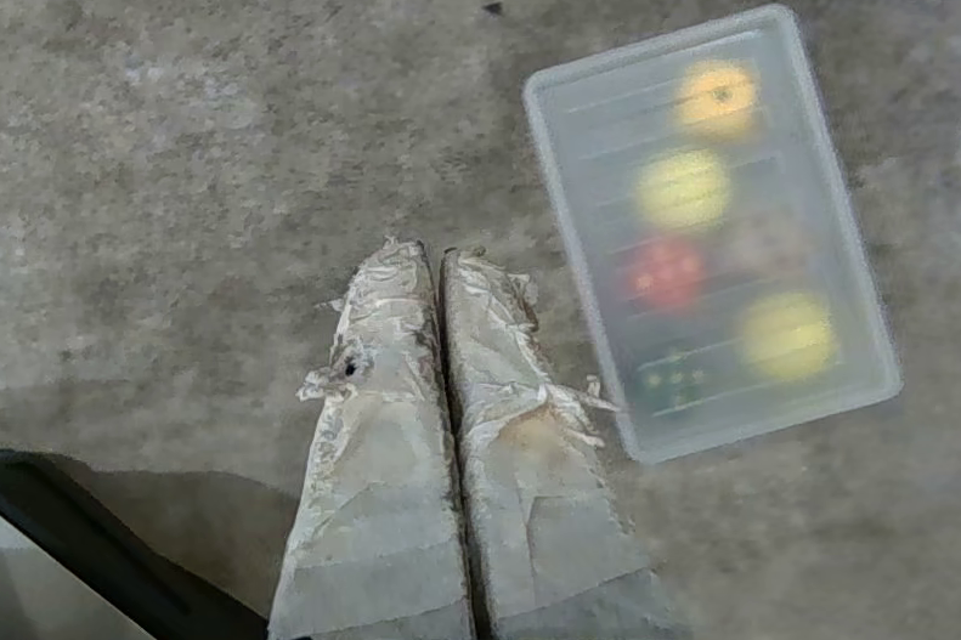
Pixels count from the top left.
how wide the red die at (662,276) is (m)? Round it.
0.05 meters.
Give me the range from the camera to the red die at (662,276).
A: 1.08 meters
B: 0.54 meters
C: 2.12 meters
B: 0.54 meters
